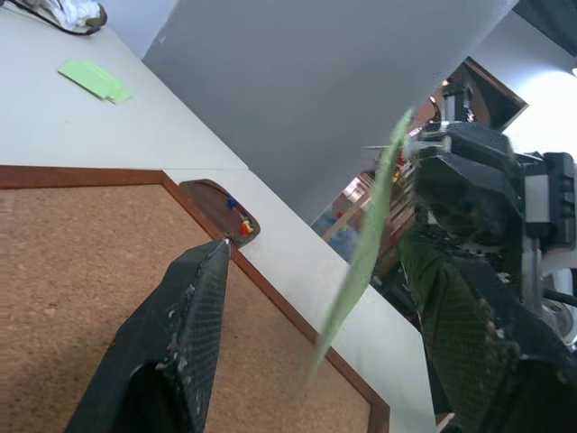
### Work out how far the point at (154, 275) is from the camera's viewpoint.
1. 117 mm
2. 219 mm
3. 410 mm
2.

### What's the distance from my viewpoint to the point at (372, 409)?
1. 274 mm
2. 434 mm
3. 687 mm
1.

### Would you say the point at (519, 276) lies more than 300 mm from where the camera is?
1. No
2. Yes
1.

### i need the depth for the point at (503, 174)
1. 106 mm
2. 61 mm
3. 35 mm
4. 20 mm
1.

